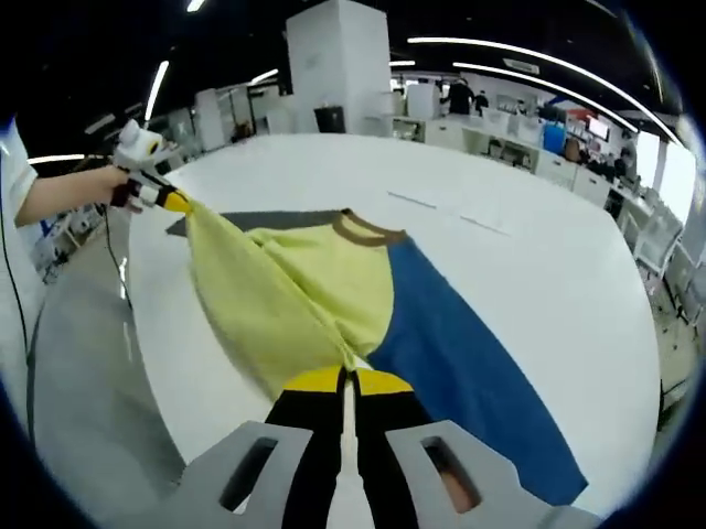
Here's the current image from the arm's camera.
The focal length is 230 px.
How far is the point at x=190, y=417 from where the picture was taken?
Around 16.3 centimeters.

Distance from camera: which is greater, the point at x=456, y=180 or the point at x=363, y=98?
The point at x=363, y=98.

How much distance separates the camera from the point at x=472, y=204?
Around 46.2 centimeters.

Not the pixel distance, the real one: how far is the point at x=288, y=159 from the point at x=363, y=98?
Around 235.4 centimeters.

